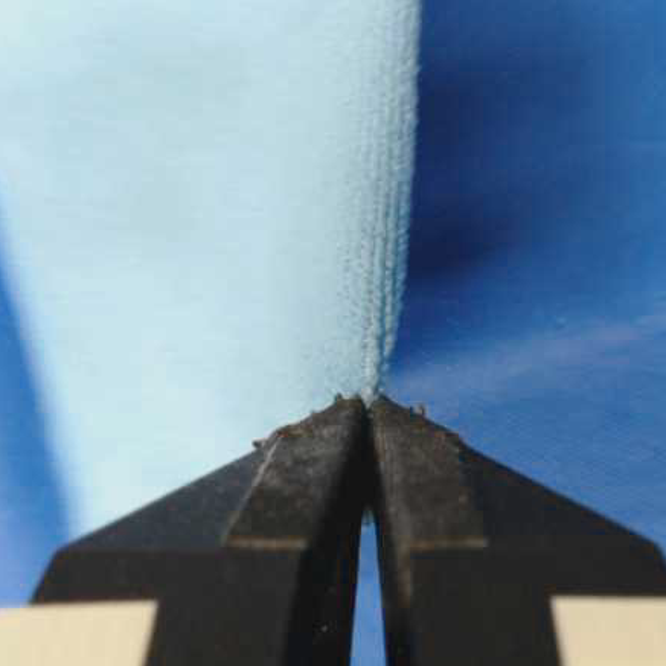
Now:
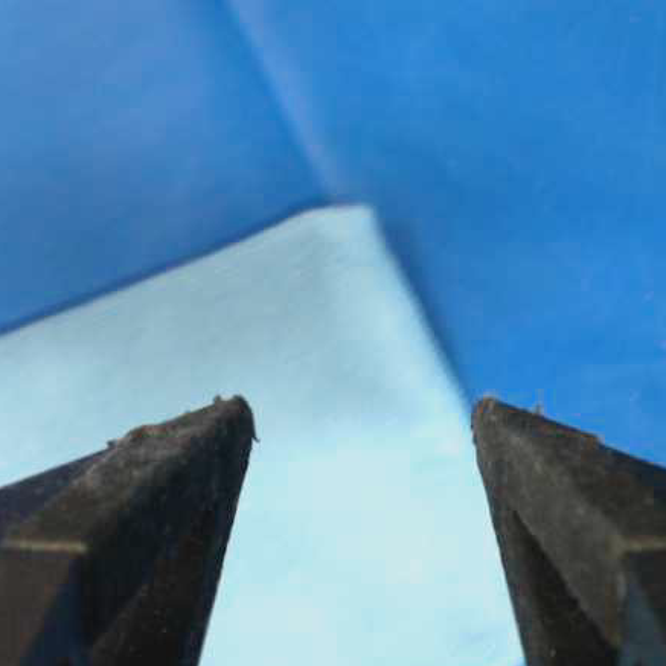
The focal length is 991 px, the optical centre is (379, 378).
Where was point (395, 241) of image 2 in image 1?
out of view
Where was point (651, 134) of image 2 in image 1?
out of view
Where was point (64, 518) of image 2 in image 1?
on the gripper
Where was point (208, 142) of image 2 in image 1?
out of view
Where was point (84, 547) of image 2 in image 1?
on the gripper
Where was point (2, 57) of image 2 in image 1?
out of view
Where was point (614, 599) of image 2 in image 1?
on the gripper
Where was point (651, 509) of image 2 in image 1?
on the gripper
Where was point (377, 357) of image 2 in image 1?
out of view
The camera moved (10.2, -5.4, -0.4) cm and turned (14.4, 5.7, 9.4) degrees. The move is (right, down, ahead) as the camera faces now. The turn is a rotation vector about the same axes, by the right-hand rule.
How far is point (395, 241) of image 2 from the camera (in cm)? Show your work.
Same point in image 1: out of view, so can't triangulate
Estimated depth ≈ 30.3 cm
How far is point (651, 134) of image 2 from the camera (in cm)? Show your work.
Same point in image 1: out of view, so can't triangulate
Estimated depth ≈ 31.9 cm
